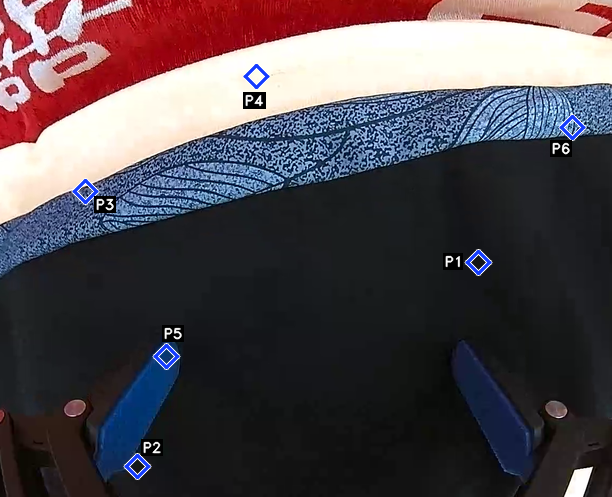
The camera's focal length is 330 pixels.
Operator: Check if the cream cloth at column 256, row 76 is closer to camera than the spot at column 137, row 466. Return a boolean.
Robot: false
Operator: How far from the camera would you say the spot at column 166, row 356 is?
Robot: 9.7 centimeters.
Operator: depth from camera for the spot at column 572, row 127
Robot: 10.7 centimeters, roughly.
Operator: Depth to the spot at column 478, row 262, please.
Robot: Maybe 10.3 centimeters.
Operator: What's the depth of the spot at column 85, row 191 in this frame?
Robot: Its depth is about 12.6 centimeters.
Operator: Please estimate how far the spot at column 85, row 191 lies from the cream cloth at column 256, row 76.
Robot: The distance is about 9.8 centimeters.
